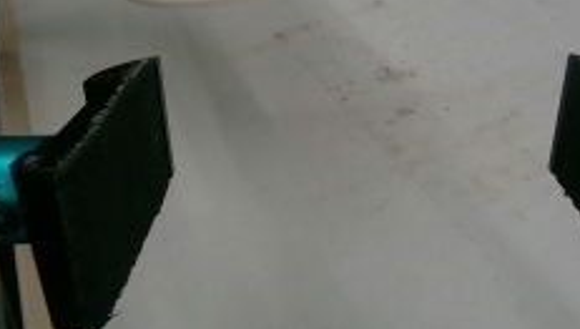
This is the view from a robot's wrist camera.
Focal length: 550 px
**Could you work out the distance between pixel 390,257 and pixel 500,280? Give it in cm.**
3.9 cm

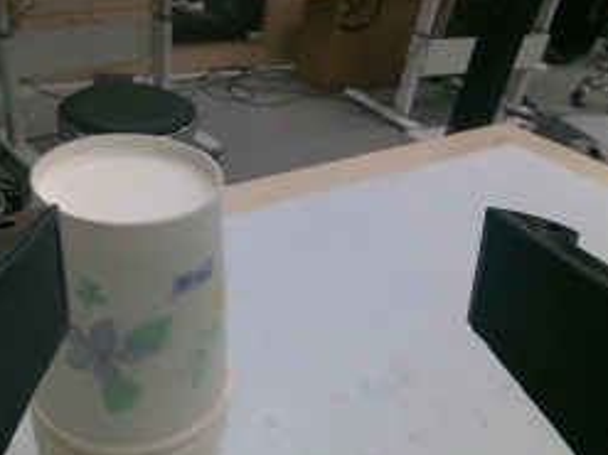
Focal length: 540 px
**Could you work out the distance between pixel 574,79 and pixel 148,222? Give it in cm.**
381.1 cm

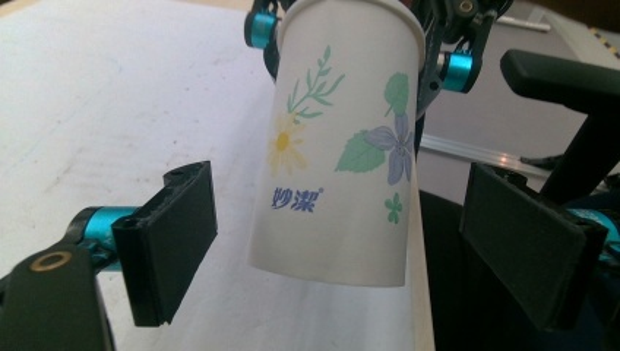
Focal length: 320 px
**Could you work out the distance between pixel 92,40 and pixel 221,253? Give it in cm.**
34.3 cm

